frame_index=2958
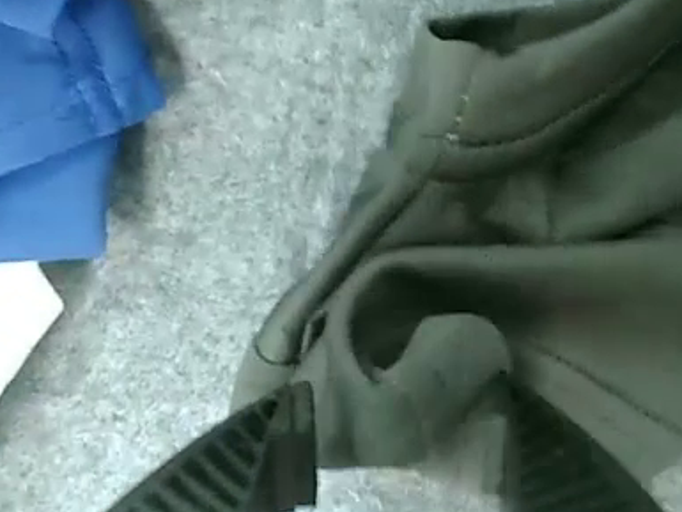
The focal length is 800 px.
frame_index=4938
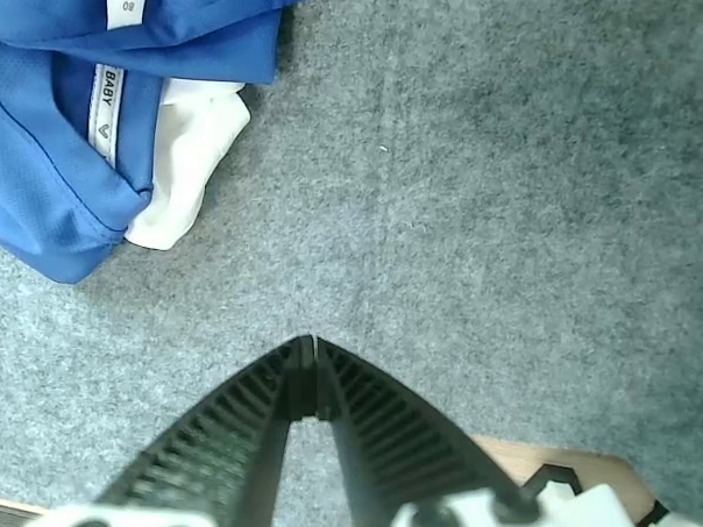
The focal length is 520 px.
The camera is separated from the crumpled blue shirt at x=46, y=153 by 20.3 cm.
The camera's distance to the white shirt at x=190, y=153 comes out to 22.0 cm.
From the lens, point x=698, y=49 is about 20.6 cm away.
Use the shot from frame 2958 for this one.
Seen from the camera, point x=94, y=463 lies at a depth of 20.8 cm.
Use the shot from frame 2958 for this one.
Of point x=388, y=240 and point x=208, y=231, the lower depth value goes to point x=388, y=240.
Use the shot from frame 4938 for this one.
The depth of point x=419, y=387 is 24.9 cm.
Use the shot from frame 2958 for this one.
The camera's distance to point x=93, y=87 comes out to 17.1 cm.
